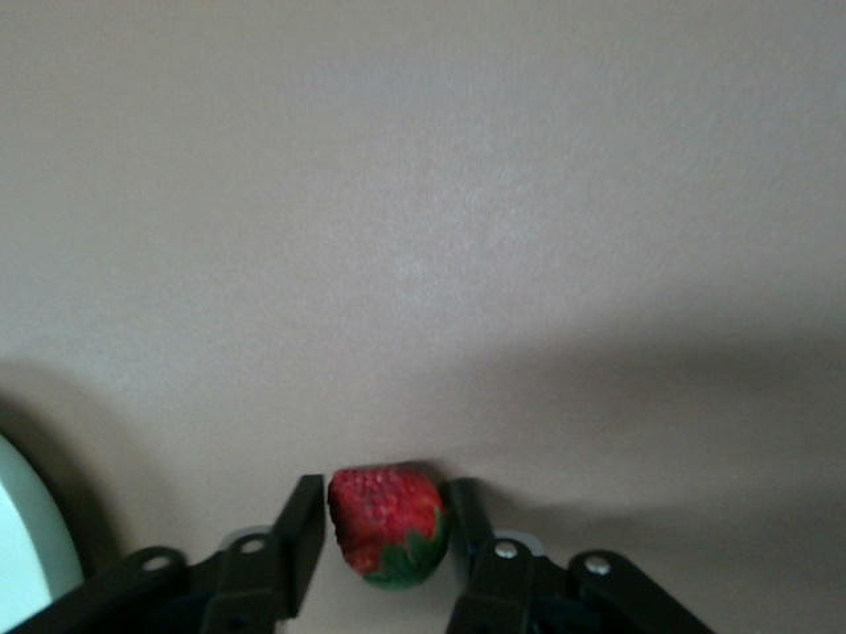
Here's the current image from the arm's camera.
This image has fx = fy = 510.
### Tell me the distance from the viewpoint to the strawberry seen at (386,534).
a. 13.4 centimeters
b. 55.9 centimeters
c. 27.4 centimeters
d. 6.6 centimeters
a. 13.4 centimeters

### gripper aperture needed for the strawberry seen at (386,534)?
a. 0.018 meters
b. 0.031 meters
b. 0.031 meters

